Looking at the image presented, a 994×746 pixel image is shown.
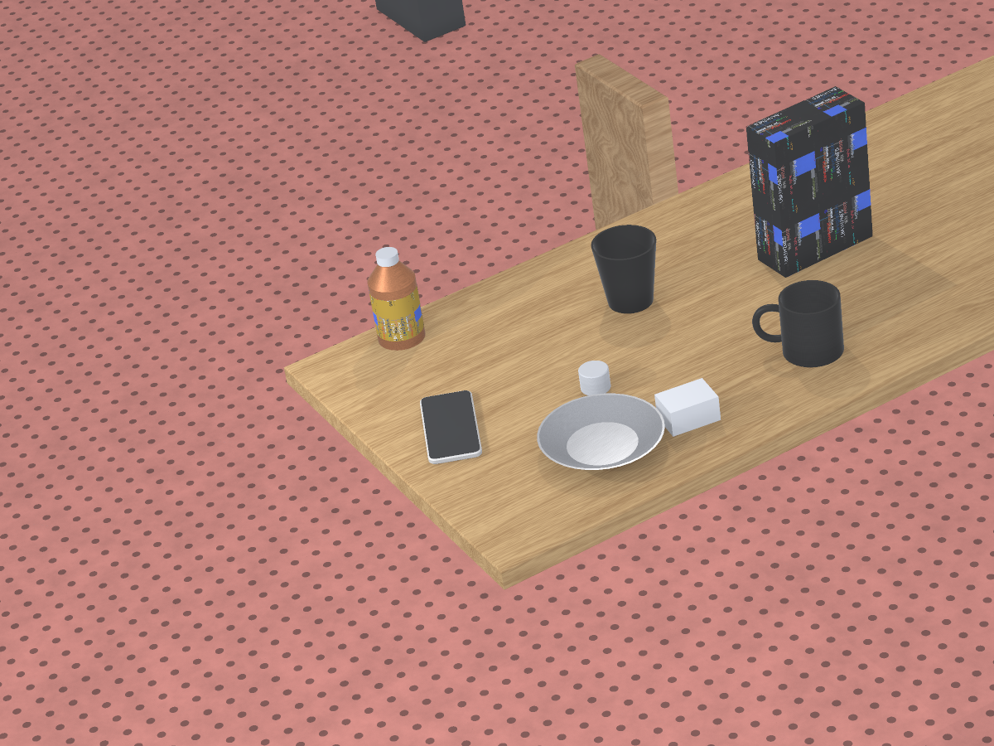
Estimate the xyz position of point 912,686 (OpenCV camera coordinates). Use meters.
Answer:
(0.675, 0.509, 4.382)

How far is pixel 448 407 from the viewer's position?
355.5cm

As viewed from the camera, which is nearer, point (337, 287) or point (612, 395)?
point (612, 395)

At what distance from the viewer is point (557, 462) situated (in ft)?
11.145

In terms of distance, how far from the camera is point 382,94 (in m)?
6.270

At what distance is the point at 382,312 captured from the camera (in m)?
3.665

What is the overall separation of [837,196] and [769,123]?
151 millimetres

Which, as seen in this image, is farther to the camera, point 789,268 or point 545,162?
point 545,162

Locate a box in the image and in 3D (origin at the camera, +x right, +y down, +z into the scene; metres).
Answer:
(810,181), at (0.425, -0.260, 3.663)

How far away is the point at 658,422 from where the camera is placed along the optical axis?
11.299ft

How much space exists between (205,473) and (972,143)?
1795 mm

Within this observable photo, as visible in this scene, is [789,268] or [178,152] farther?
[178,152]

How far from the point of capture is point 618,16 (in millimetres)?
6432

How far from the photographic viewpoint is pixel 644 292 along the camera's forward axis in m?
3.678

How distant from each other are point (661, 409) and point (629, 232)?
1.124 ft

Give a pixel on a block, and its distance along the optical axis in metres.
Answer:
[688, 407], 3.437 metres

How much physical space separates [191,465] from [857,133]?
1.896 m

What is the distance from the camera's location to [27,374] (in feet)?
18.007

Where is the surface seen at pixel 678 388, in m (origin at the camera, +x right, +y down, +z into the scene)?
(0.234, 0.020, 3.473)
